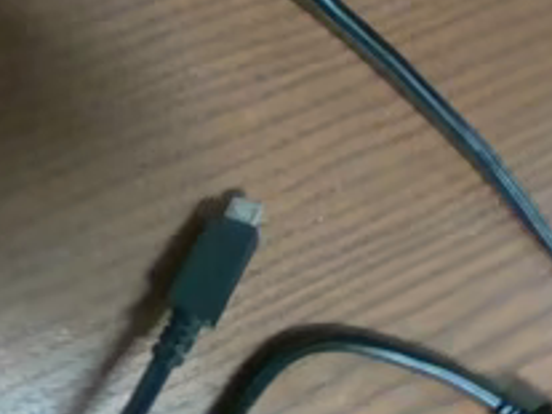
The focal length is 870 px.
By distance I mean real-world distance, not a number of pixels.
[request] How much is the distance from point (158, 169) to point (49, 142)?
[reply] 2.3 centimetres
[request] What's the range from the camera to point (158, 169)?
[reply] 17.2 centimetres
[request] distance from camera to point (473, 401)?
[reply] 20.9 centimetres
[request] I need to know: is point (54, 273) over 30 centimetres from the camera? Return a boolean.
[reply] false
[request] Depth to point (49, 142), please.
[reply] 16.1 centimetres
[request] i need the depth for point (164, 198)
[reply] 17.2 centimetres
[request] I want to know how far point (470, 287) is from the camera.
[reply] 21.0 centimetres
